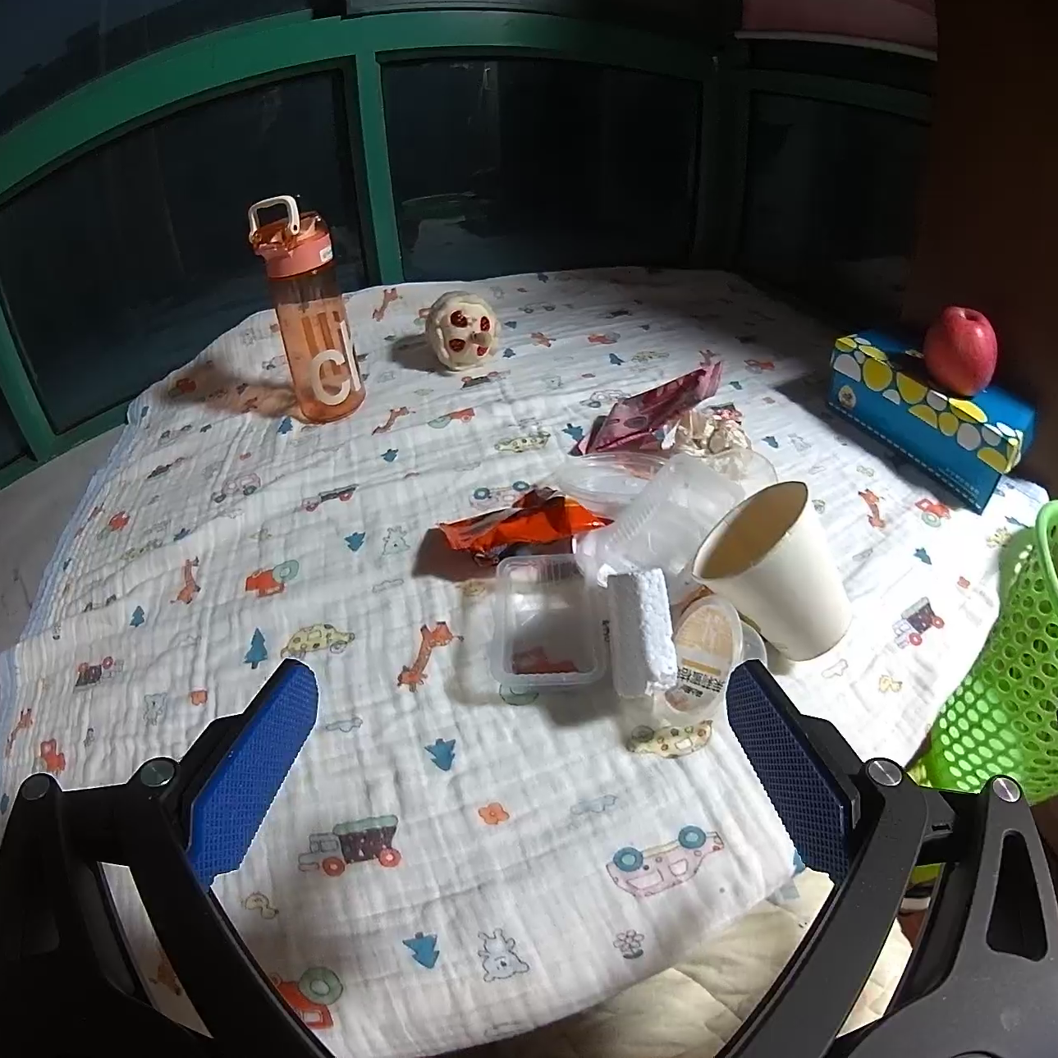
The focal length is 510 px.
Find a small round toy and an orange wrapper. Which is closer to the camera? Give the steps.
Small round toy: at (465, 332), depth: about 51.3 cm
Orange wrapper: at (519, 527), depth: about 32.5 cm
Compare the depths: 32.5 < 51.3
Closer: orange wrapper
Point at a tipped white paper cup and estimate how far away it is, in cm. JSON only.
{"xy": [776, 569], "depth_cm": 22.3}
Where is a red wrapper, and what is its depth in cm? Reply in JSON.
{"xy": [649, 412], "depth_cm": 40.9}
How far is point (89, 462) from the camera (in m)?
0.486
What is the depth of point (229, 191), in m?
0.474
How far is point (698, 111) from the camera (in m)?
0.636
